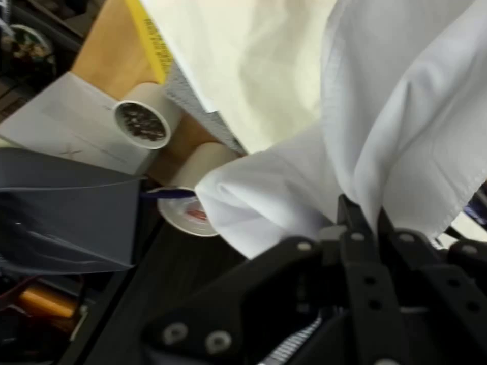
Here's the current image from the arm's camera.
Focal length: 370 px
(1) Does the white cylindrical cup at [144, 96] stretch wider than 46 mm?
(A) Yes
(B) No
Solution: A
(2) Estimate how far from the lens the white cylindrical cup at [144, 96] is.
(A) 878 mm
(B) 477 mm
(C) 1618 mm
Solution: B
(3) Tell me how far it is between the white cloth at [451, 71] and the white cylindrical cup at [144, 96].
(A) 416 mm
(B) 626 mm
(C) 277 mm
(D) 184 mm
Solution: A
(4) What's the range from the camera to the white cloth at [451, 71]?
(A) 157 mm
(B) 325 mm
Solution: A
